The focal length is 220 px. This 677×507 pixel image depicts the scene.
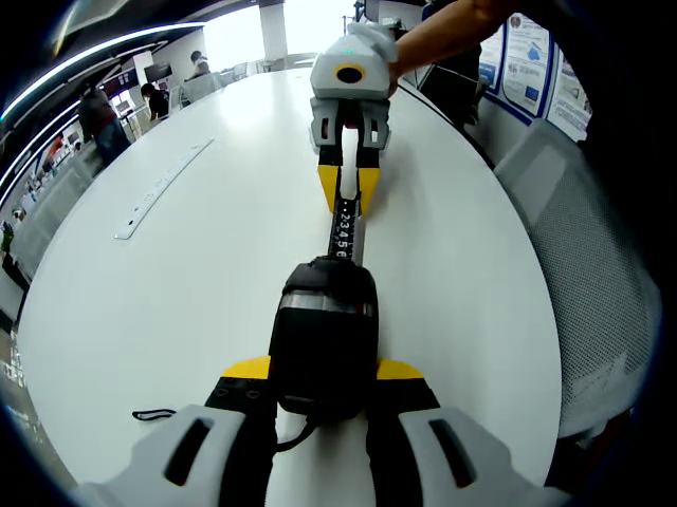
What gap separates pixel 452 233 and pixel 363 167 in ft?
0.398

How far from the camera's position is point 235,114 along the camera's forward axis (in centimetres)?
51.6

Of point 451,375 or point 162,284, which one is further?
point 162,284

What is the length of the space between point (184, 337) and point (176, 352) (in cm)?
1.7

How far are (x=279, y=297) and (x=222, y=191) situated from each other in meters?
0.187

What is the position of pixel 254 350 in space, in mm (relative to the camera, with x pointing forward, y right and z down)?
(154, -59, 73)

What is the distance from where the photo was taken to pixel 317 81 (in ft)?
0.559

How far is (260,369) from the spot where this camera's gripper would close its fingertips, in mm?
44

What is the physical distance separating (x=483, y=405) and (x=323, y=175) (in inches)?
10.08

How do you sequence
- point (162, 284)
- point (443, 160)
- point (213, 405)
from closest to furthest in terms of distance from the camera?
point (213, 405), point (162, 284), point (443, 160)

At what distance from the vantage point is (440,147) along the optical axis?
1.158 feet

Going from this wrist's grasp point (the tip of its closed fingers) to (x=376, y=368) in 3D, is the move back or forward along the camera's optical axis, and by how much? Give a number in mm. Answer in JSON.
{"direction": "back", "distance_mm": 23}

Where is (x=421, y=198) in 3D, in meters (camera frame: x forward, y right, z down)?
(0.256, 0.113, -0.072)

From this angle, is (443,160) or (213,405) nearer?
(213,405)

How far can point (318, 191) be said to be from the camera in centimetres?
26.3

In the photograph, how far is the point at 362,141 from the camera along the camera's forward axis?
0.679ft

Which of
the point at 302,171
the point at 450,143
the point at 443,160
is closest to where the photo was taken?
the point at 302,171

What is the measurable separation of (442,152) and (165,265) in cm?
45.8

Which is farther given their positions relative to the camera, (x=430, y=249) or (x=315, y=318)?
(x=430, y=249)

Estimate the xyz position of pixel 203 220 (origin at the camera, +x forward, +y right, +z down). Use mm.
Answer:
(242, -157, -43)

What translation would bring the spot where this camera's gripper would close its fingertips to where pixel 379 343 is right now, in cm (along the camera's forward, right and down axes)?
(4.2, 3.3, 0.9)

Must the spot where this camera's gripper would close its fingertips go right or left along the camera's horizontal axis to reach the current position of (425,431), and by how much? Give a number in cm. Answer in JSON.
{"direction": "right", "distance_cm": 2.6}

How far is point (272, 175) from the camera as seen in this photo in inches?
11.37

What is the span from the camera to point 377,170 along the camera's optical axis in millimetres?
206

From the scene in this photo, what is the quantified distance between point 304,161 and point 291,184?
2.43 inches

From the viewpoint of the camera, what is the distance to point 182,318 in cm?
16.7

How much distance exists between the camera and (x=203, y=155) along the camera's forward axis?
35.6 centimetres
